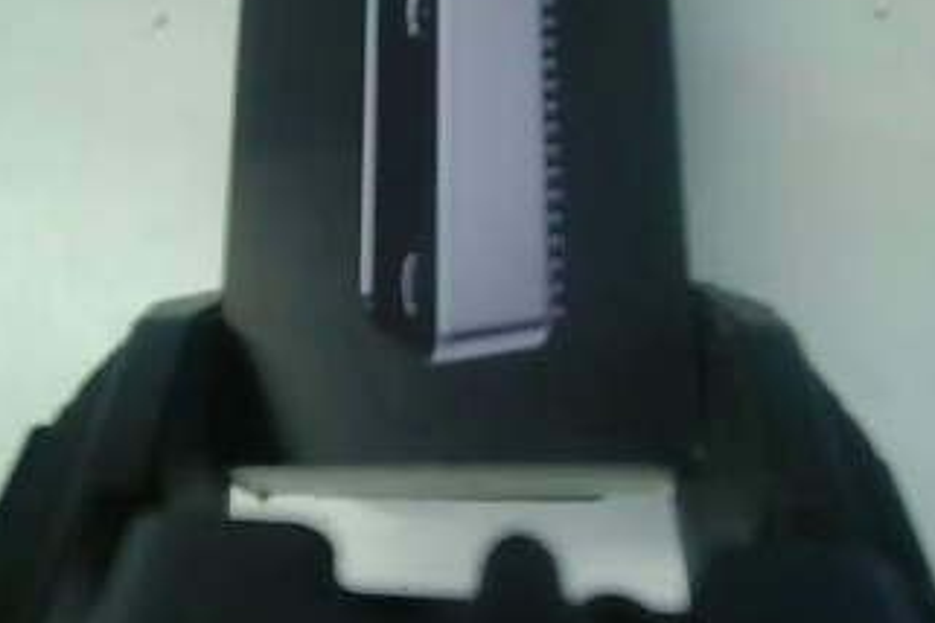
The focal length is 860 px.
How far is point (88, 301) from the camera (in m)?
0.167
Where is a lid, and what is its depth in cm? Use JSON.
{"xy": [461, 56], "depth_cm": 10.4}
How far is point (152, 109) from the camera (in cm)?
17.1
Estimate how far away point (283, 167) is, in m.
0.105
